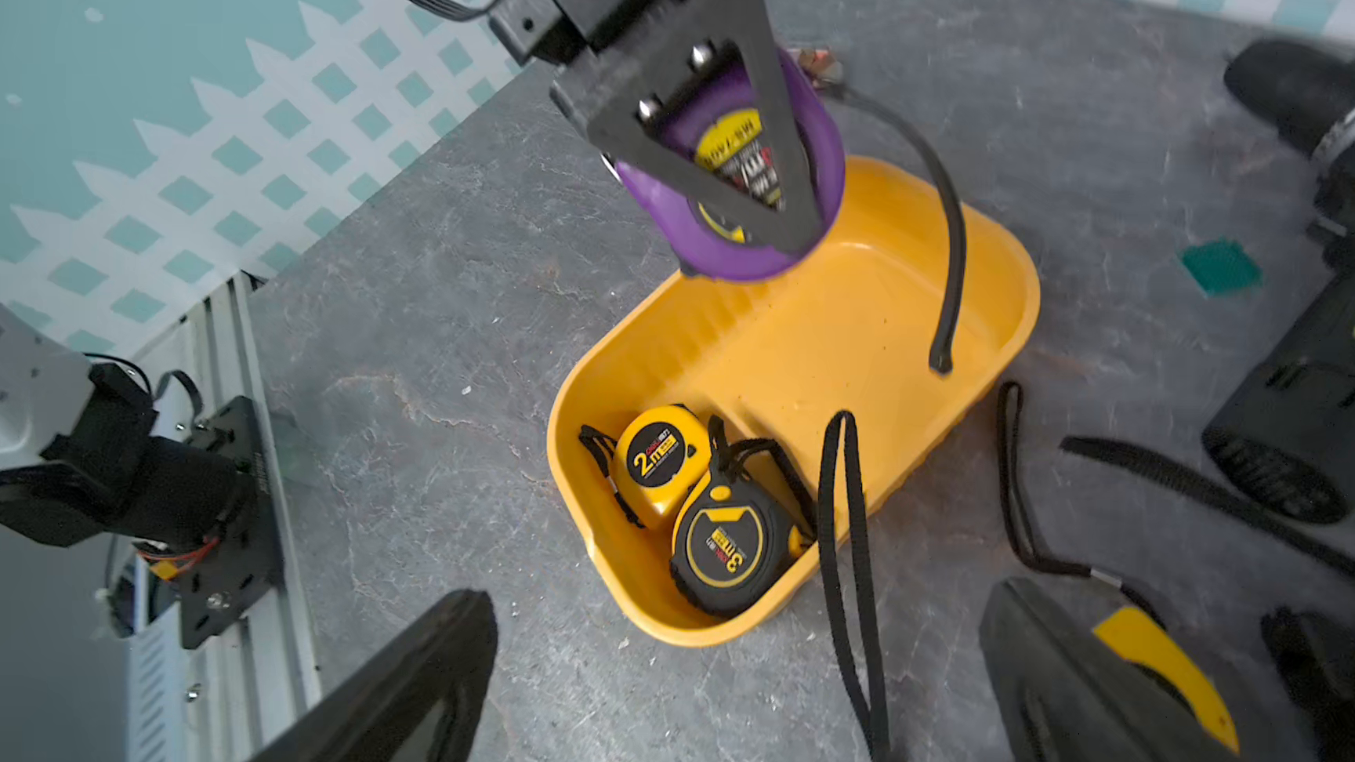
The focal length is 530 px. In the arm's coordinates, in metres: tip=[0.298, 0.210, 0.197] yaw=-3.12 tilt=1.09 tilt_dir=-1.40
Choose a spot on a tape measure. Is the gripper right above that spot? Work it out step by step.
Tape measure: at (736, 541)
Spot straight below the gripper: (849, 687)
Gap right in the picture ≈ -0.045 m
Gap up in the picture ≈ 0.054 m
Picture right, in the arm's axes = (cos(yaw), sin(yaw)) = (cos(-3.12), sin(-3.12)) = (-1.000, -0.022)
Picture up, in the arm's axes = (-sin(yaw), cos(yaw)) = (0.022, -1.000)
Move = gap right × picture right + gap up × picture up = -0.045 × (-1.000, -0.022) + 0.054 × (0.022, -1.000) = (0.046, -0.053) m
Goal = tip + move = (0.298, 0.210) + (0.046, -0.053) = (0.344, 0.157) m
Length of the move = √(0.046² + (-0.053)²) = 0.070 m
Lined up (within 0.02 m)? 0.070 ≥ 0.02, so no
